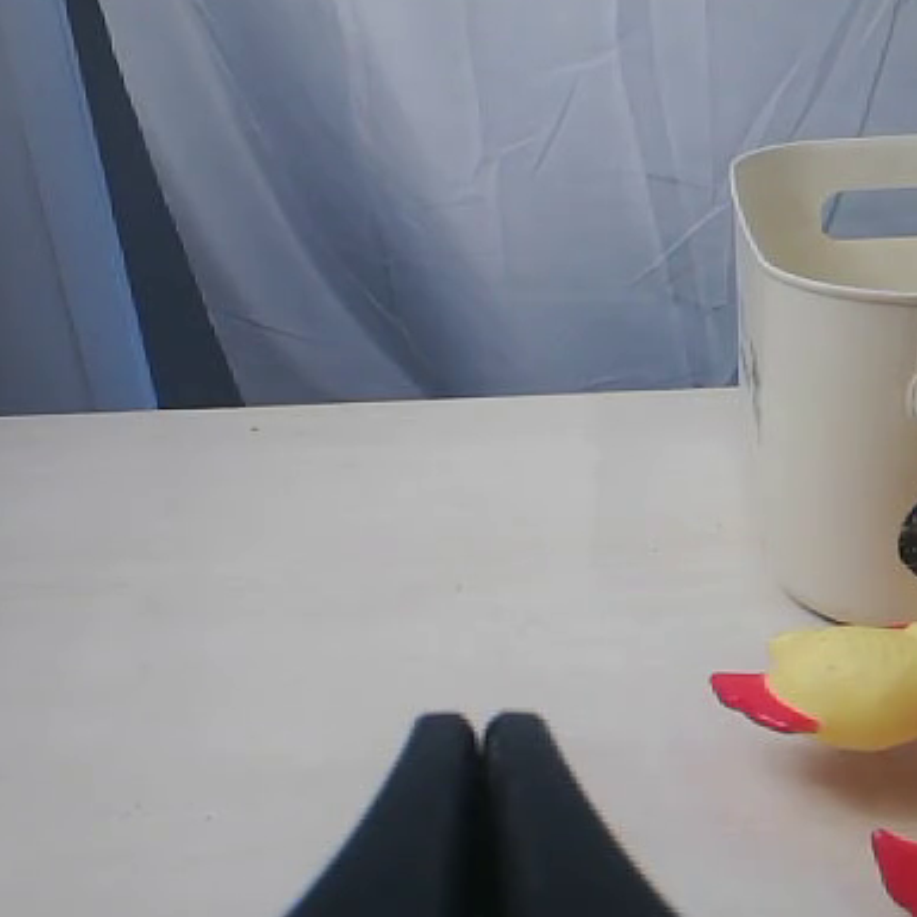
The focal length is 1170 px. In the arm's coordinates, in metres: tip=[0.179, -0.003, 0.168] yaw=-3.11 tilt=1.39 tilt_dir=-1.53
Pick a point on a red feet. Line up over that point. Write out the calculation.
Red feet: at (741, 691)
Spot straight below the gripper: below the picture
Offset right in the picture ≈ 0.080 m
Offset up in the picture ≈ 0.207 m
Picture right, in the arm's axes = (cos(yaw), sin(yaw)) = (cos(-3.11), sin(-3.11)) = (-1.000, -0.032)
Picture up, in the arm's axes = (-sin(yaw), cos(yaw)) = (0.032, -1.000)
Move = offset right × picture right + offset up × picture up = 0.080 × (-1.000, -0.032) + 0.207 × (0.032, -1.000) = (-0.073, -0.210) m
New position = tip + move = (0.179, -0.003) + (-0.073, -0.210) = (0.106, -0.213) m
Length of the move = √((-0.073)² + (-0.210)²) = 0.222 m
Lined up before moving (within 0.02 m)? 0.222 ≥ 0.02, so no
